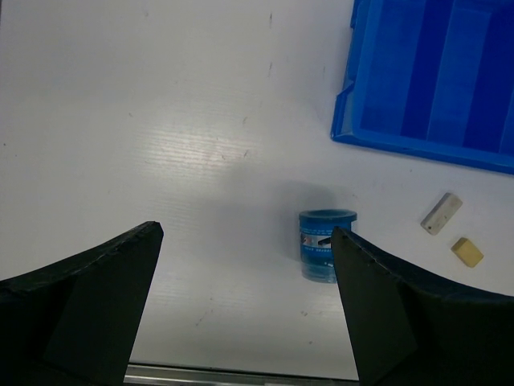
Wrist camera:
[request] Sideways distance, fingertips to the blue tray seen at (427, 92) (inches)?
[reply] Right 8 inches.
